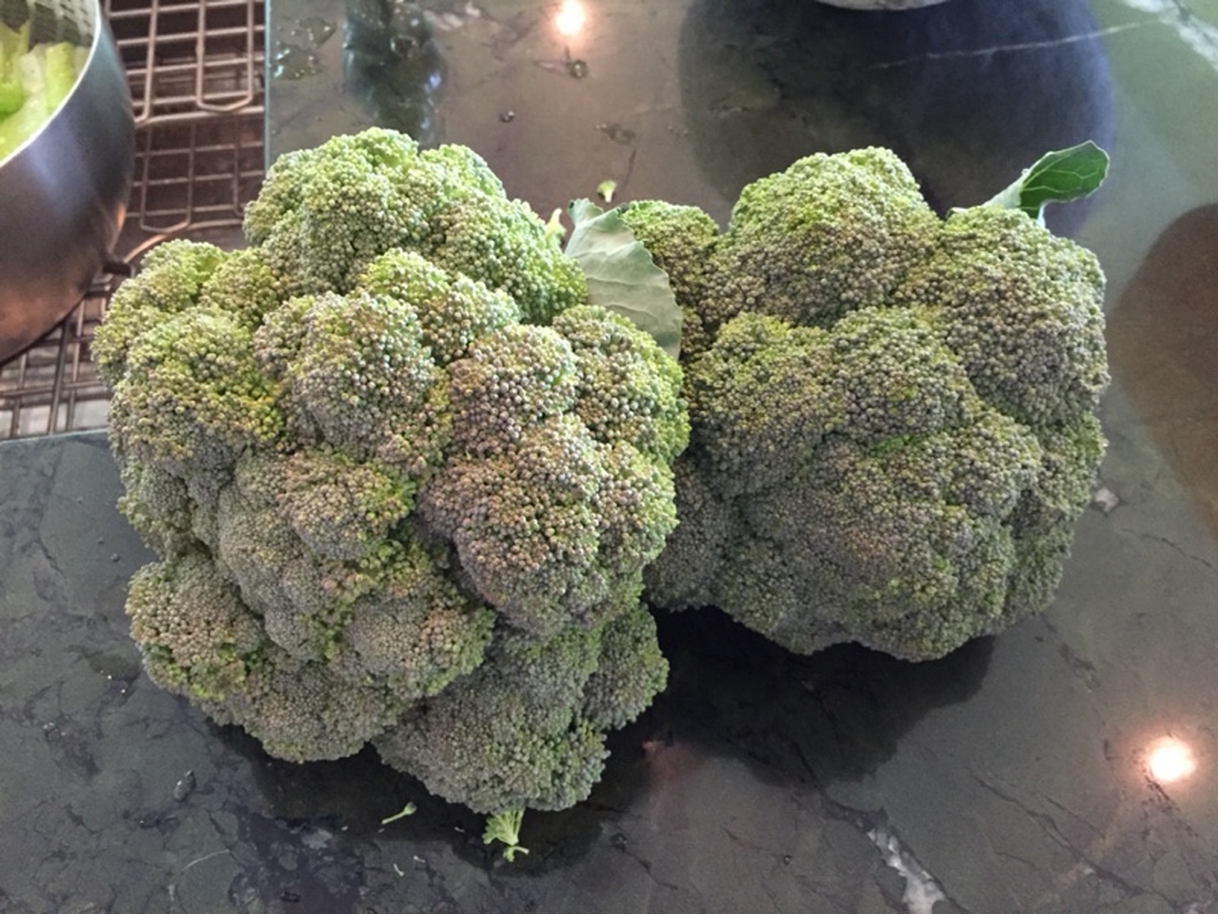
Determine the physical width of the pale green broccoli located at [398, 479].
Options: 5.9 centimeters | 9.9 centimeters | 16.4 centimeters | 3.6 centimeters
16.4 centimeters

Please report the distance between the lens and the dark green broccoli located at [876, 410].
Options: 86.9 centimeters | 44.1 centimeters
44.1 centimeters

Width of the dark green broccoli located at [876, 410] please.
Options: 7.0 centimeters | 15.0 centimeters
15.0 centimeters

Distance from the dark green broccoli located at [876, 410] to the green leaf on broccoli located at [623, 273]?
Options: 8.8 centimeters | 3.6 centimeters | 2.3 centimeters | 5.6 centimeters
8.8 centimeters

